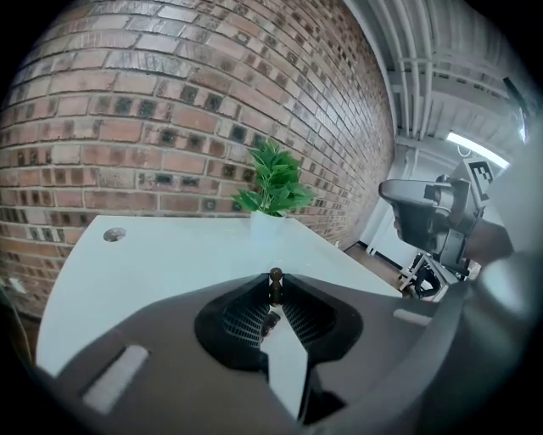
Looking through the camera, pixel <384, 216> is about 235.7 cm away.
The distance from the camera to pixel <376, 244> comes out to 249.5 cm.
The 3D distance between pixel <193, 284> and pixel <352, 146> comes to 110.2 cm.
